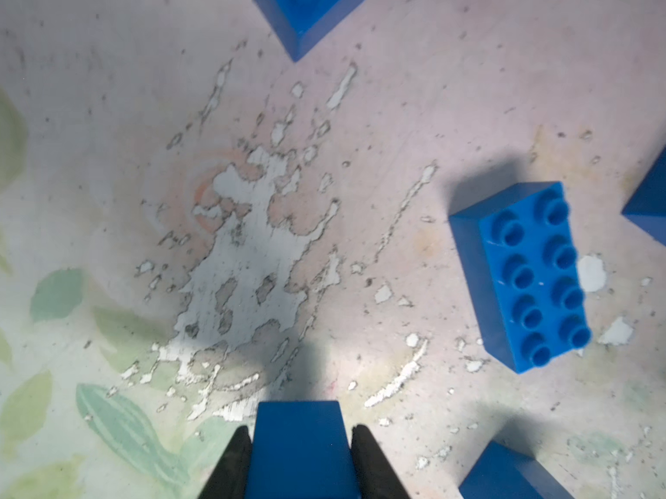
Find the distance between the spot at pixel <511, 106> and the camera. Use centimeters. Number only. 12.1
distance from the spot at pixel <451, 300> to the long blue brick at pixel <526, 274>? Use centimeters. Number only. 2.9
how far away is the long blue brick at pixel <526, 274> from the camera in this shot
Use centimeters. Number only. 11.2
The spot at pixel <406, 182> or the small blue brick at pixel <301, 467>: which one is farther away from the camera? spot at pixel <406, 182>
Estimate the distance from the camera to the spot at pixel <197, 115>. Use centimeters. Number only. 9.9
